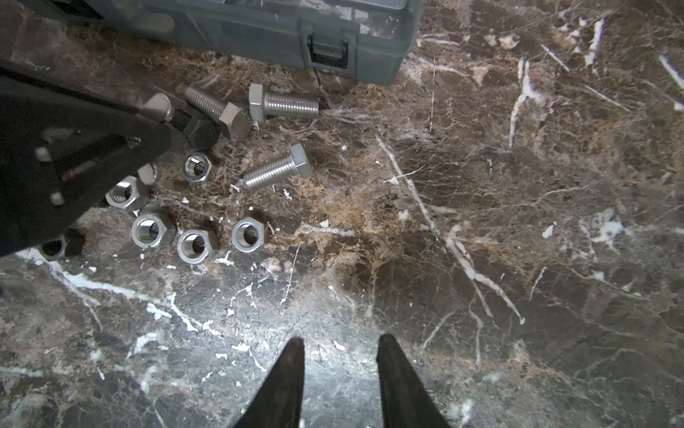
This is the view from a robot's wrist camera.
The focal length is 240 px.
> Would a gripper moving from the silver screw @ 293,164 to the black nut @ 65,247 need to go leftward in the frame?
yes
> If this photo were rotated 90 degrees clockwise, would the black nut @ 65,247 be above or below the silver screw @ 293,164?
above
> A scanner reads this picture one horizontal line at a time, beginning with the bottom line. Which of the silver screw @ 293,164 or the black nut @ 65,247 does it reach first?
the black nut
